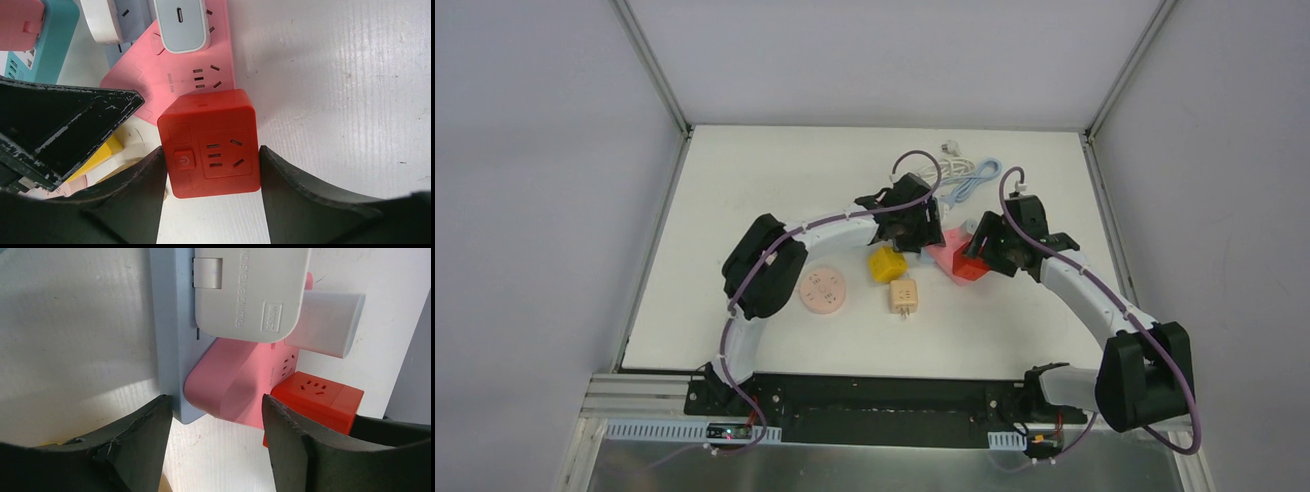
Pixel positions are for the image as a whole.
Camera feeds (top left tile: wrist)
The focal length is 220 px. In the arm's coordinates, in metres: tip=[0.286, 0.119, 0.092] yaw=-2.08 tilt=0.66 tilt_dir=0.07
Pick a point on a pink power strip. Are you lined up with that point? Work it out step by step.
Pink power strip: at (177, 76)
Going straight down, the gripper lands at: (215, 151)
Error right in the picture ≈ -0.050 m
Error up in the picture ≈ 0.044 m
Picture right, in the arm's axes = (cos(yaw), sin(yaw)) = (cos(-2.08), sin(-2.08)) = (-0.487, -0.873)
Picture up, in the arm's axes = (-sin(yaw), cos(yaw)) = (0.873, -0.487)
Move = error right × picture right + error up × picture up = -0.050 × (-0.487, -0.873) + 0.044 × (0.873, -0.487) = (0.063, 0.022) m
New position = tip + move = (0.286, 0.119) + (0.063, 0.022) = (0.349, 0.141) m
Length of the move = √(0.063² + 0.022²) = 0.067 m
Lined up (within 0.02 m)? 0.067 ≥ 0.02, so no
